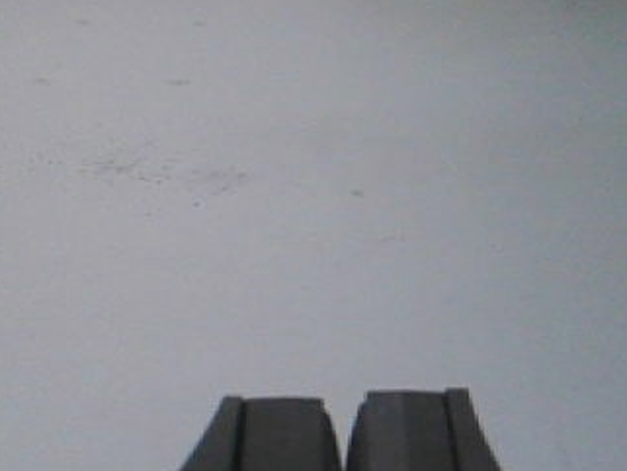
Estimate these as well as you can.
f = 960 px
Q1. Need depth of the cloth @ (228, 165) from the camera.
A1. can't see any cloth

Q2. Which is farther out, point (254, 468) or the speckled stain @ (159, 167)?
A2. the speckled stain @ (159, 167)

